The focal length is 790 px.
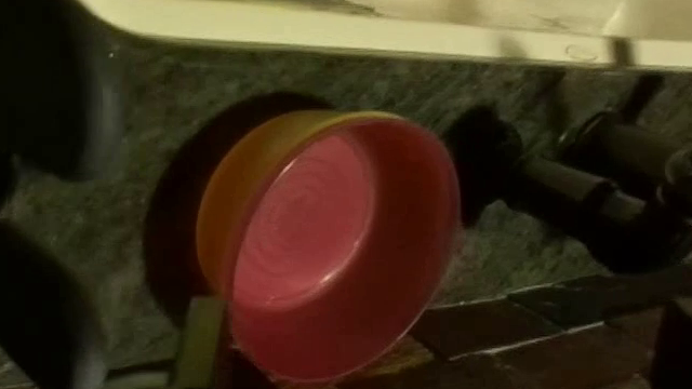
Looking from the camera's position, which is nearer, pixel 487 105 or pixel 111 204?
pixel 111 204

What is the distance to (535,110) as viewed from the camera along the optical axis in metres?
0.46

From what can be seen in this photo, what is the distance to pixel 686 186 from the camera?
13.41 inches

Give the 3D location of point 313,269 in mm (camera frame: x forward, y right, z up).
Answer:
(385, -16, -37)

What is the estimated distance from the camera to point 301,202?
363 millimetres

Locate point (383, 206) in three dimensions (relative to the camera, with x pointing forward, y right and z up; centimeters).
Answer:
(38.5, 1.8, -0.6)

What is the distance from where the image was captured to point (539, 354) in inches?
17.46

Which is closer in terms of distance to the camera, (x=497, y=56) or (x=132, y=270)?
(x=132, y=270)

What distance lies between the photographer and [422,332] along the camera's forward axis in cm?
44.1

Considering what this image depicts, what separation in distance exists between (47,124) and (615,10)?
0.72 metres

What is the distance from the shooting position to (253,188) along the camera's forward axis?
0.994 feet

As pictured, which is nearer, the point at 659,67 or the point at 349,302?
the point at 349,302

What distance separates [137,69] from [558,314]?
1.016 ft

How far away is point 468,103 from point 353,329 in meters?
0.14

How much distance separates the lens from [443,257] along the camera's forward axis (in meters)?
0.37

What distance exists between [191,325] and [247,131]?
8.41 inches

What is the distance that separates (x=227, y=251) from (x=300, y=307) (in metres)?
0.09

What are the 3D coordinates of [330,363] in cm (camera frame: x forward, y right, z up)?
(36.2, -0.7, -7.8)

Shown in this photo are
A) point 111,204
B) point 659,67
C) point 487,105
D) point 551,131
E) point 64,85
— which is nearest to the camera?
point 64,85

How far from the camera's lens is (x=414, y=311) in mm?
379

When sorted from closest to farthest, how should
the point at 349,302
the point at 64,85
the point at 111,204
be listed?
the point at 64,85 < the point at 111,204 < the point at 349,302

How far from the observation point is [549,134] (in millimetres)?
478

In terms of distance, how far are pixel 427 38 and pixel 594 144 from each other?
0.427 ft
